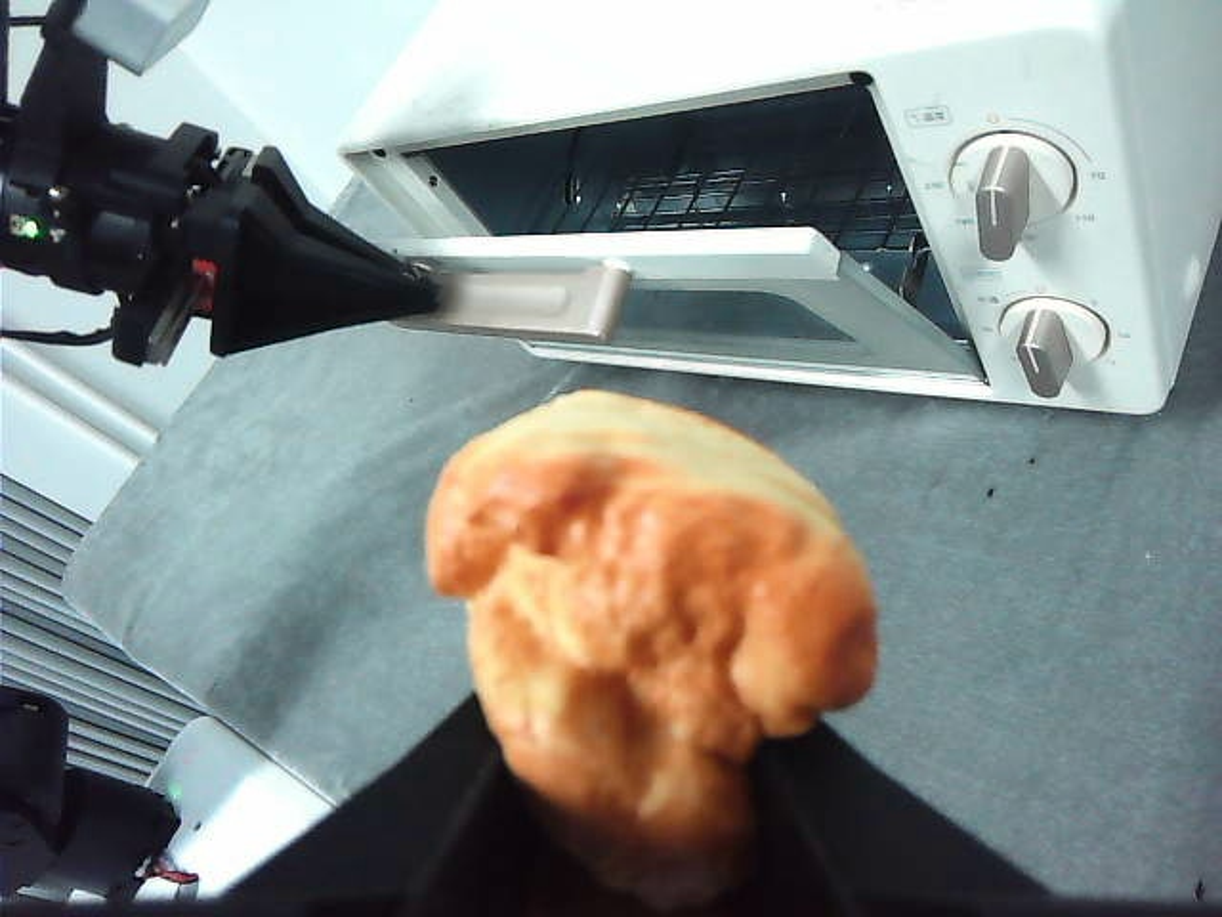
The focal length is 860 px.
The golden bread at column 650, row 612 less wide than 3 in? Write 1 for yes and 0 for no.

1

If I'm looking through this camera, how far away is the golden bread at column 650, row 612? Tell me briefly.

3.1 in or so.

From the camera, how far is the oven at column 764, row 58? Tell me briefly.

Maybe 10.8 in.

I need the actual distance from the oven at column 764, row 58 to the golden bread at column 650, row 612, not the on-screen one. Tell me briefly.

About 9.6 in.

